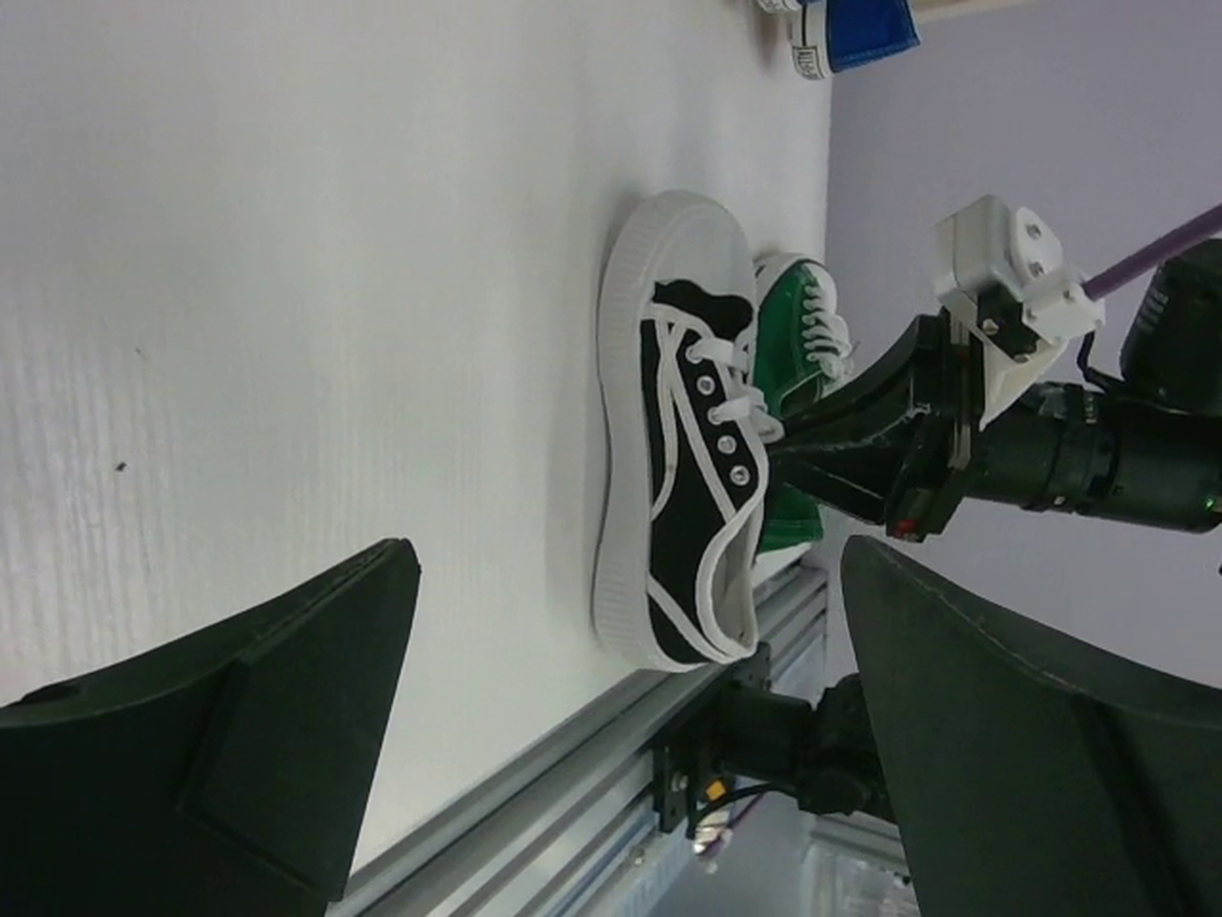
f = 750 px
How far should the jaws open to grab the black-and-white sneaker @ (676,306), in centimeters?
8
